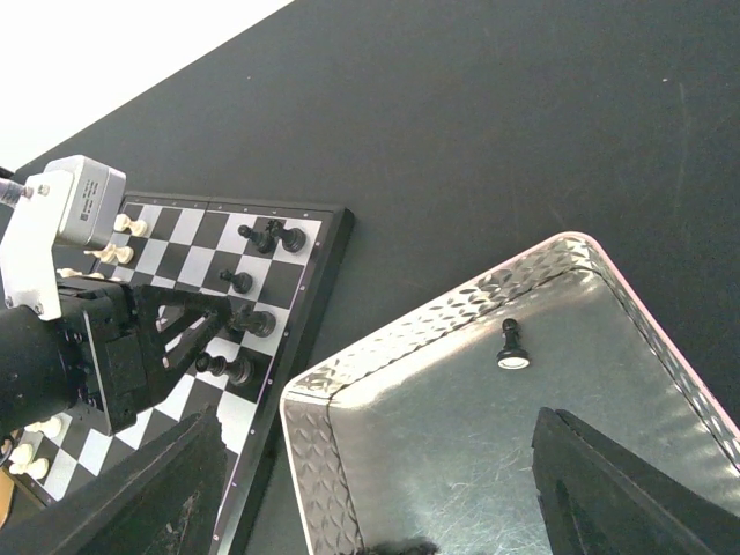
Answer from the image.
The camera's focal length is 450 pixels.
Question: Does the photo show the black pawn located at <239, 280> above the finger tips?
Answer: Yes.

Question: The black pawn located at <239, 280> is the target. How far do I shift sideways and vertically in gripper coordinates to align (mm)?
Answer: It's 95 mm left and 68 mm down in the gripper's frame.

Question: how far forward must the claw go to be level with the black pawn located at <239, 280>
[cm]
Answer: 21.3 cm ahead.

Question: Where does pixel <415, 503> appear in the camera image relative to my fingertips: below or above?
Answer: In the camera image, pixel <415, 503> is below the fingertips.

